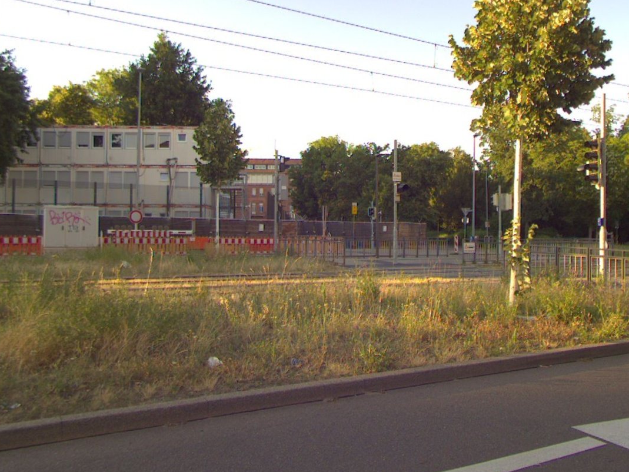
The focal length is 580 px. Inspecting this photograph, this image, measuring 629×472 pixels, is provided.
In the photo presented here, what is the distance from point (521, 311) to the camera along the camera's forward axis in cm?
822

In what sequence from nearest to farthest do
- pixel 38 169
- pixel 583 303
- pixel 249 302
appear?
pixel 249 302 → pixel 583 303 → pixel 38 169

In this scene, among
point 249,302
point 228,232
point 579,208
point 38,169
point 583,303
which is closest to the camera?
point 249,302

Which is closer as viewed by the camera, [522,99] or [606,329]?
[606,329]

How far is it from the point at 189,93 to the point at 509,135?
157ft

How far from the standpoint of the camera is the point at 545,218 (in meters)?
69.7

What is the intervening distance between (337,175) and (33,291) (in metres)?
60.3

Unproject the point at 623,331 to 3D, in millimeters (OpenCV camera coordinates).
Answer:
(3849, 1141, 7255)

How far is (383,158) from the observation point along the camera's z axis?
72.4 m

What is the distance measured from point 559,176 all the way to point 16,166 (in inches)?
2045

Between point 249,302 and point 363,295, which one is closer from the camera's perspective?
point 249,302

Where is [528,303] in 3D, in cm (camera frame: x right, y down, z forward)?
(323, 98, 877)

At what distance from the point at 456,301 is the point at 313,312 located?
7.01 ft

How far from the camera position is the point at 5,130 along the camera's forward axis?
112ft

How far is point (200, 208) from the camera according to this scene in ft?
141

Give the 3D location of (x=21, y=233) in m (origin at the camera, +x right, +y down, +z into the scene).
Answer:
(-14.22, -0.15, 28.11)

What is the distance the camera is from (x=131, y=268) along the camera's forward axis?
54.3ft

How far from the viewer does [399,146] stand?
71.8m

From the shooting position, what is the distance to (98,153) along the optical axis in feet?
140

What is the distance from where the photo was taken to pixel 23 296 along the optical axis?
256 inches

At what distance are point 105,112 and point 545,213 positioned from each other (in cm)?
5357

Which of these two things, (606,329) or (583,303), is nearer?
(606,329)

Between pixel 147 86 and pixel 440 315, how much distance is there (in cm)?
4857
